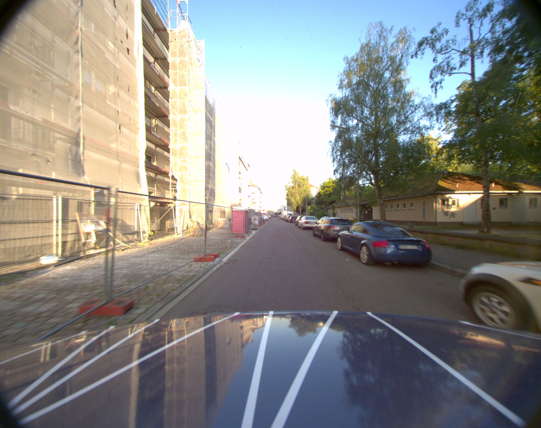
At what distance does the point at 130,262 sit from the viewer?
662 cm

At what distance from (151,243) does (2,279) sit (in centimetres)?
573

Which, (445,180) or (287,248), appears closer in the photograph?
(287,248)

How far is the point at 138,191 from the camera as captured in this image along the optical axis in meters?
12.1

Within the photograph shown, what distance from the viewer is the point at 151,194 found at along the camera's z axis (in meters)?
13.6

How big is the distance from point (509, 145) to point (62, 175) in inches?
758

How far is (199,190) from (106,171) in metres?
5.96

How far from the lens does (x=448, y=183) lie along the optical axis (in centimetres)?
1871

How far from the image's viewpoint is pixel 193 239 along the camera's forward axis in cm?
1252

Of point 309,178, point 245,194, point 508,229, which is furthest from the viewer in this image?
point 309,178

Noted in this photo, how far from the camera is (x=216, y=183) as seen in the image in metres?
23.4

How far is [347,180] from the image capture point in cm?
1754

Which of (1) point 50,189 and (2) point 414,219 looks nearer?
(1) point 50,189

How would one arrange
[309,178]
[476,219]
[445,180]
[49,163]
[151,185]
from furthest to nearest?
[309,178] > [445,180] > [476,219] > [151,185] > [49,163]

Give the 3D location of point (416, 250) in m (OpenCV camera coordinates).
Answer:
(3.87, 0.93, 5.08)

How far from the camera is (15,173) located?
651cm

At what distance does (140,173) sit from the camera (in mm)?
10214

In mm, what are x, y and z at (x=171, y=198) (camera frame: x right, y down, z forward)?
(-8404, -1480, 15872)

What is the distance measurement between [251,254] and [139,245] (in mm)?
5958

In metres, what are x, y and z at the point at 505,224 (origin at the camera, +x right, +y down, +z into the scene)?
(21.30, 0.78, 17.29)

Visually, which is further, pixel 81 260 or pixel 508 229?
pixel 508 229

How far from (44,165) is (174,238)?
749 cm

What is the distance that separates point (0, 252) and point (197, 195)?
9.66m
